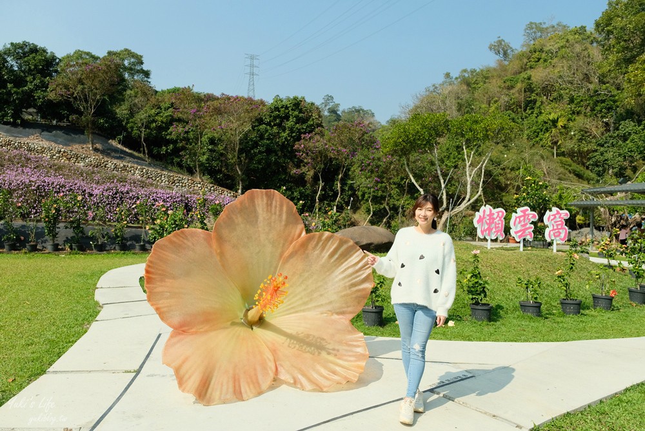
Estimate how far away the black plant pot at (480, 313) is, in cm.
591.8
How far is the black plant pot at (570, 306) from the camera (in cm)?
660.5
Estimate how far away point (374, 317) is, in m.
5.355
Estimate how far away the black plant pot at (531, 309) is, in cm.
633.6
